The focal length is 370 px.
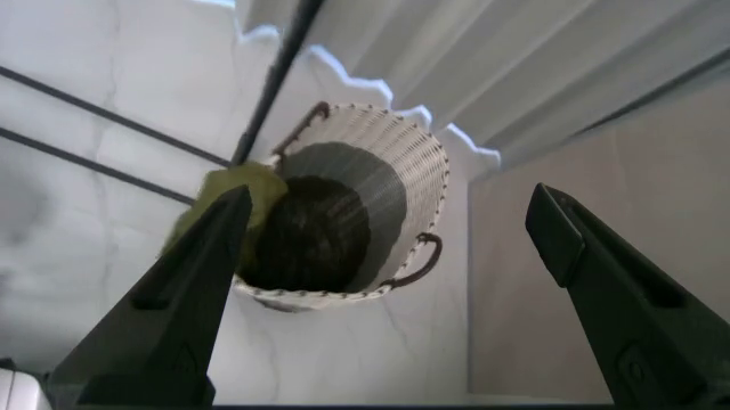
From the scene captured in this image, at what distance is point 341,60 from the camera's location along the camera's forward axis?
132.3 centimetres

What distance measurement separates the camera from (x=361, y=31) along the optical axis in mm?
1197

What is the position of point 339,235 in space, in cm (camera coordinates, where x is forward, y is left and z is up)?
(106.7, 6.9, -8.4)

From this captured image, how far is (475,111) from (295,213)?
2.616 feet

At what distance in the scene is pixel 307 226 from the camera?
3.509ft

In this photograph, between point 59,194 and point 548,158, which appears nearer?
point 59,194

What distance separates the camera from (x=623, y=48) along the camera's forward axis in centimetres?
107.3

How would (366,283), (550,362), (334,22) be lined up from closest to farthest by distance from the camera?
(366,283), (550,362), (334,22)

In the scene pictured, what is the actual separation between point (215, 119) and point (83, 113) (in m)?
0.315

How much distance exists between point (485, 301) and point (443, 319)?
0.157 m

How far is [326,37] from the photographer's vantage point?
1.256 m

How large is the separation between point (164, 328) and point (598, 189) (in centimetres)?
120.0

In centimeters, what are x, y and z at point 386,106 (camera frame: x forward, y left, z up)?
(141.7, -8.8, 38.4)

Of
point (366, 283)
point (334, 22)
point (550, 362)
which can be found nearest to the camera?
point (366, 283)

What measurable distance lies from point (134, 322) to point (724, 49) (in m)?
1.505

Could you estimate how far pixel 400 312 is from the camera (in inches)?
45.27

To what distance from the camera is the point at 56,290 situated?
77.0 centimetres

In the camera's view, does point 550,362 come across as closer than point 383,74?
Yes

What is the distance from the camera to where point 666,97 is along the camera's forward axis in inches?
39.93

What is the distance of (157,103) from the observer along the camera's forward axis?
3.314ft

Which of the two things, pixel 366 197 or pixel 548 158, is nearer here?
pixel 366 197

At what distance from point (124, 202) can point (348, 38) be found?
2.774 ft

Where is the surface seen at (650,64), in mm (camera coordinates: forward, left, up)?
(1104, -876, 433)
